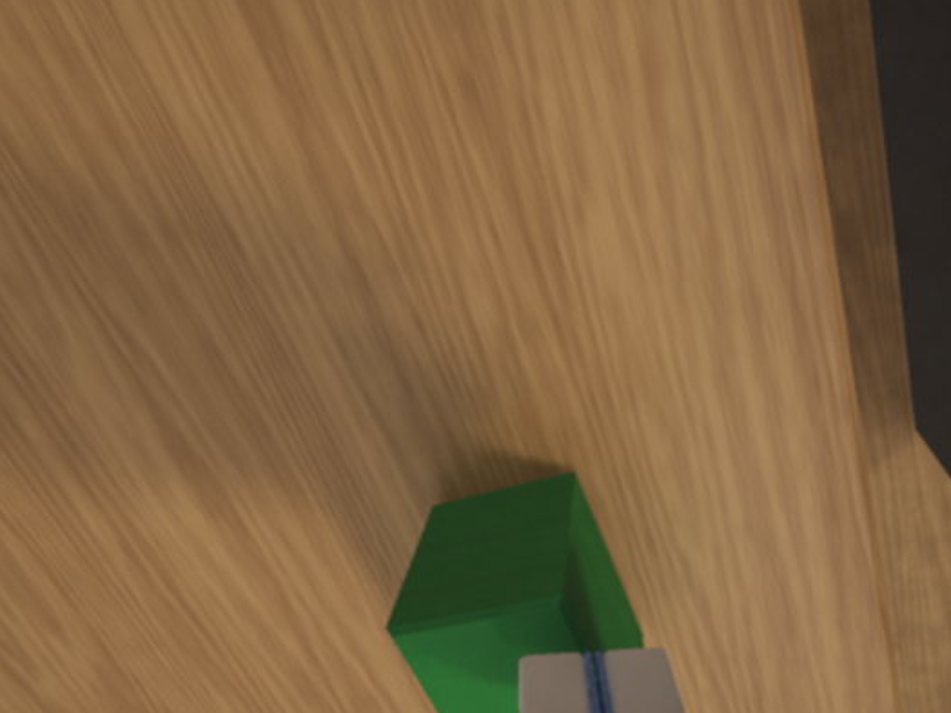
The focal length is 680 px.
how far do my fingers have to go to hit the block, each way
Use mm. Looks like 16 mm left, 12 mm up and 9 mm forward.
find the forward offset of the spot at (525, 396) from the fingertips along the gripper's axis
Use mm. 44 mm more.
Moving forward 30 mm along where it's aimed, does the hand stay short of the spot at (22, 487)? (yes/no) yes
